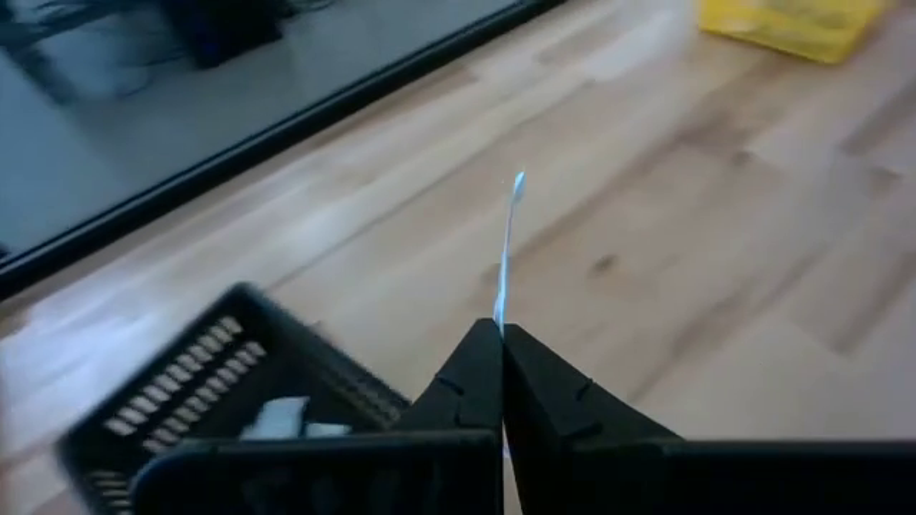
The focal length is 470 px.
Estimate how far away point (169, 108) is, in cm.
219.5
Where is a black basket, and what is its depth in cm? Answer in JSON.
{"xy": [246, 358], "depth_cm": 27.2}
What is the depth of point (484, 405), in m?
0.067
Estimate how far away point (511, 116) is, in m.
0.406
